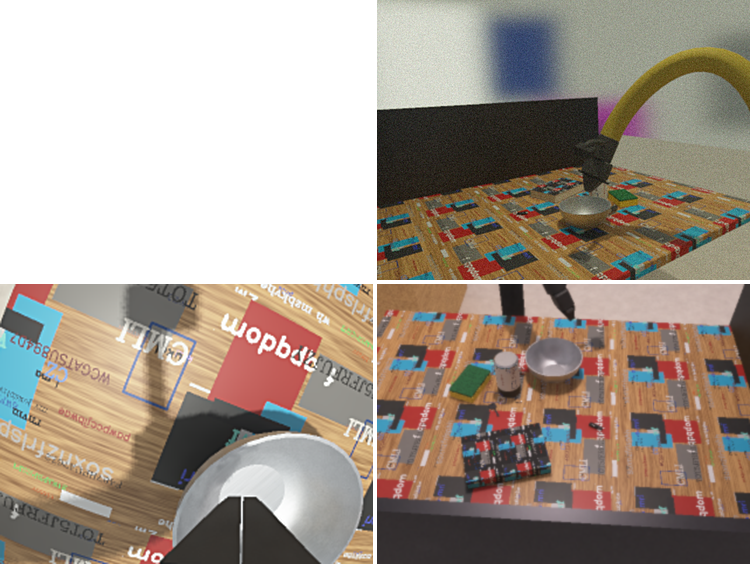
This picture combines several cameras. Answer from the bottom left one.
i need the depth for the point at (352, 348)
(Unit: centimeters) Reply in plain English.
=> In camera coordinates, the point at (352, 348) has a depth of 27 centimetres.
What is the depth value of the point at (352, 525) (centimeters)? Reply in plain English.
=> Seen from the camera, the point at (352, 525) lies at a depth of 25 centimetres.
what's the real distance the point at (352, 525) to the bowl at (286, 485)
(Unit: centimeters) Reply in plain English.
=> The distance separating the point at (352, 525) and the bowl at (286, 485) is roughly 8 centimetres.
